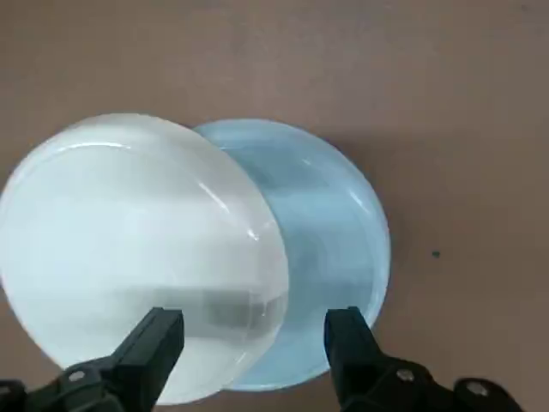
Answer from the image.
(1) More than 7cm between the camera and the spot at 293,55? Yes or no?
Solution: Yes.
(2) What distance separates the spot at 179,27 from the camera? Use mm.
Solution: 182mm.
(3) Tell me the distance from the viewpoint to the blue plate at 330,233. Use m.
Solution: 0.188m.
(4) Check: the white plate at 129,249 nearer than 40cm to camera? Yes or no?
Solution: Yes.
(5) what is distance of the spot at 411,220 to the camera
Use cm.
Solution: 20.9cm.
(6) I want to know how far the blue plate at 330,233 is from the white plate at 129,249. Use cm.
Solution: 10.8cm.
